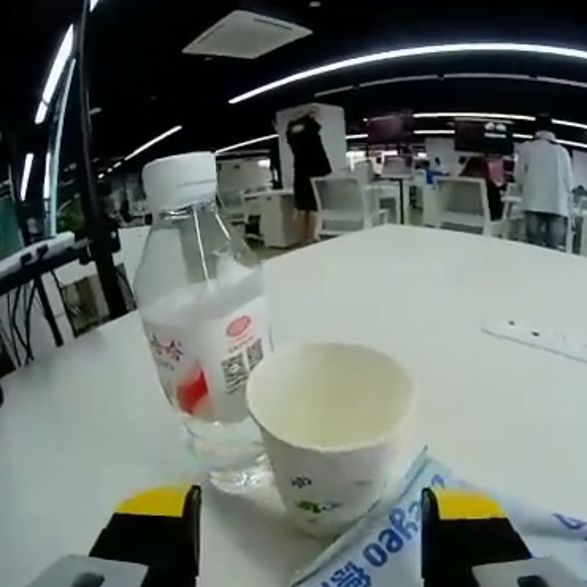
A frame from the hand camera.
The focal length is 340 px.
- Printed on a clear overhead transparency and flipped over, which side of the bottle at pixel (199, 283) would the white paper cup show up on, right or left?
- left
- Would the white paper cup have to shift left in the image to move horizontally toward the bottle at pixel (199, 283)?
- yes
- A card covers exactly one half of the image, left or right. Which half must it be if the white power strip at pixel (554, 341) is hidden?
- right
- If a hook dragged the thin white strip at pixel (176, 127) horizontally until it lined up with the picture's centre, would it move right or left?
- right
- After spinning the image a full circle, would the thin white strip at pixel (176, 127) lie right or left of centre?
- left
